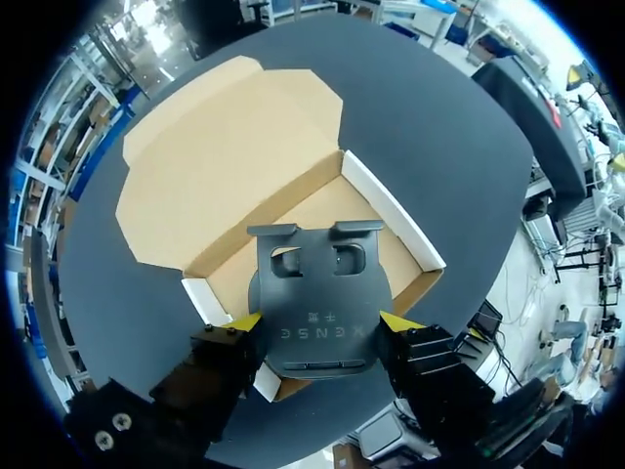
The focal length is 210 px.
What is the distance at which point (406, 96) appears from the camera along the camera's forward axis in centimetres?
24.7

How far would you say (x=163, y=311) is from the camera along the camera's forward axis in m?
0.192

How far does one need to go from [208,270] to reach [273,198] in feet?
0.335

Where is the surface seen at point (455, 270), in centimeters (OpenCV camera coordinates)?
(15.7, 3.3, 20.3)

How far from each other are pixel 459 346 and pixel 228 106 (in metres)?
1.201

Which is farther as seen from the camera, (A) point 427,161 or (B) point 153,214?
(A) point 427,161

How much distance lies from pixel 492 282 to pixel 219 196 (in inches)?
13.25

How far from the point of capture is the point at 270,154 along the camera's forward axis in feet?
0.564

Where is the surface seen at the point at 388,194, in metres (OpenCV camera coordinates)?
(0.060, -0.043, 0.176)

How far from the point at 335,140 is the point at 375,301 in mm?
155

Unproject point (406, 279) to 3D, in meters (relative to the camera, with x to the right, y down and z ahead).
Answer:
(0.088, 0.040, 0.199)

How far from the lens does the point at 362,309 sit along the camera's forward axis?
0.100m

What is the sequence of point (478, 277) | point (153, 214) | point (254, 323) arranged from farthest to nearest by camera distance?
point (478, 277), point (153, 214), point (254, 323)

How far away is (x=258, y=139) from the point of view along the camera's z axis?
16.9 centimetres

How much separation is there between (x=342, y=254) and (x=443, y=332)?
0.216 ft

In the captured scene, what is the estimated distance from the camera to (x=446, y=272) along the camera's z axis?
0.666ft

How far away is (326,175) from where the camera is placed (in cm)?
20.3

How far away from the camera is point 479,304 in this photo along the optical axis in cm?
19.6

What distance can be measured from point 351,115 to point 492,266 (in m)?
0.279

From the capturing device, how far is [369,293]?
0.101 metres

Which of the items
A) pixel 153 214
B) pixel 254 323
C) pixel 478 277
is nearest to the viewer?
pixel 254 323

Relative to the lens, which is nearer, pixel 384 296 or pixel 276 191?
pixel 384 296

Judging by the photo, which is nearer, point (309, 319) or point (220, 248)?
point (309, 319)
